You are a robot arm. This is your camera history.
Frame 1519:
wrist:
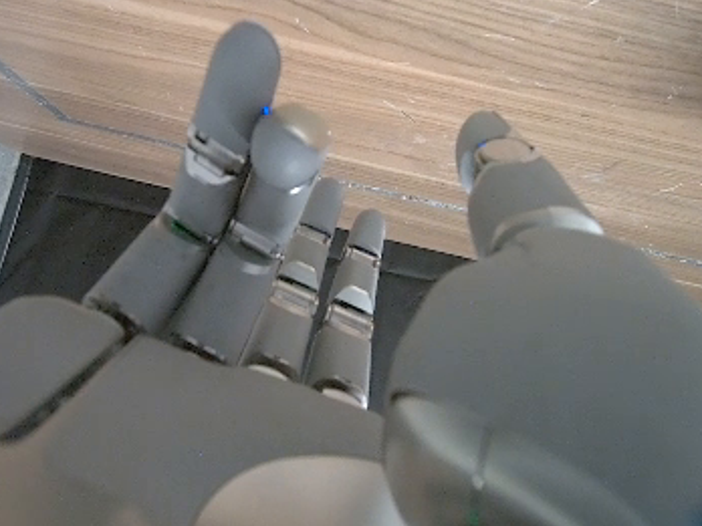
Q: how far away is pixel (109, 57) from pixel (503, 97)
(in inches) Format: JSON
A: {"result_in": 11.5}
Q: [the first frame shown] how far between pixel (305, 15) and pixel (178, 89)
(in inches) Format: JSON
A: {"result_in": 6.7}
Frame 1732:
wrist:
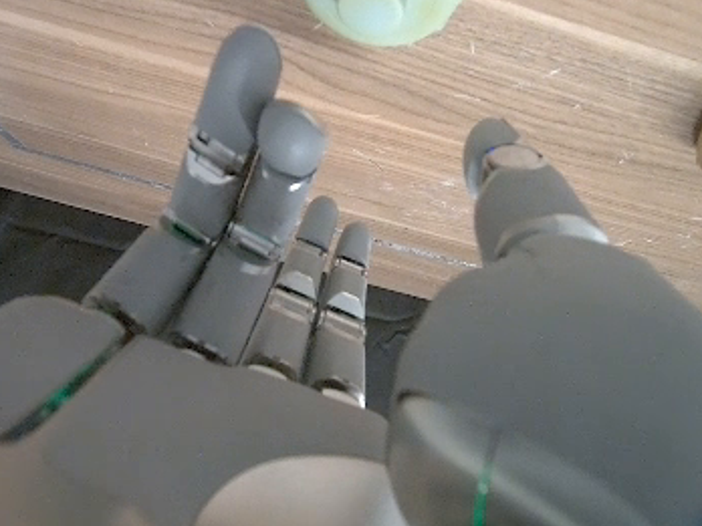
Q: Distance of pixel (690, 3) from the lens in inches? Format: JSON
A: {"result_in": 6.8}
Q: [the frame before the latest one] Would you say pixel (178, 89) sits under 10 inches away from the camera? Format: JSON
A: {"result": false}
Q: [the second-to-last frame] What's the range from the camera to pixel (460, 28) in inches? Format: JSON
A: {"result_in": 9.4}
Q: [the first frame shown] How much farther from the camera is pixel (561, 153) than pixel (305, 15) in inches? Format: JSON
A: {"result_in": 4.3}
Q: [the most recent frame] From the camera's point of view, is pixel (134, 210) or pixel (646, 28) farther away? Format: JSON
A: {"result": "pixel (134, 210)"}
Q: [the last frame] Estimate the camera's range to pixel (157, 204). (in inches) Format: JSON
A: {"result_in": 22.9}
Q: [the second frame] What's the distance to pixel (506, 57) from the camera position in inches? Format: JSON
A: {"result_in": 8.4}
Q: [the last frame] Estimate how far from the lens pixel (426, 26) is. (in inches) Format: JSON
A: {"result_in": 6.9}
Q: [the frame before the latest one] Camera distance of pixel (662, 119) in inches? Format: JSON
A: {"result_in": 11.3}
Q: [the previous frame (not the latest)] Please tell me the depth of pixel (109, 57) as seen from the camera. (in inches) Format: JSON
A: {"result_in": 13.3}
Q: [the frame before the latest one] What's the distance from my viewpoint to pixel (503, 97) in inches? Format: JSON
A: {"result_in": 11.6}
